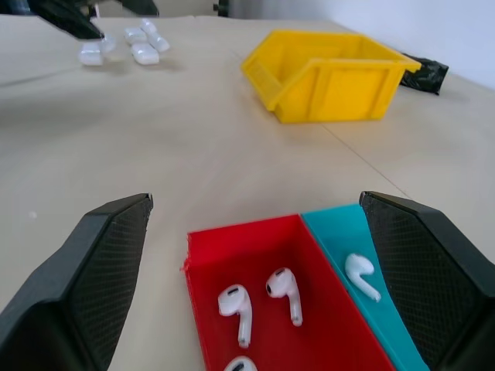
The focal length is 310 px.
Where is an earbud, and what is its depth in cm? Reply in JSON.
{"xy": [234, 301], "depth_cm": 18.5}
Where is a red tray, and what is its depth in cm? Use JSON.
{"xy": [241, 254], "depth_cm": 21.6}
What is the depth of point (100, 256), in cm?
6.5
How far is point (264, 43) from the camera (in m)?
0.42
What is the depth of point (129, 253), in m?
0.08
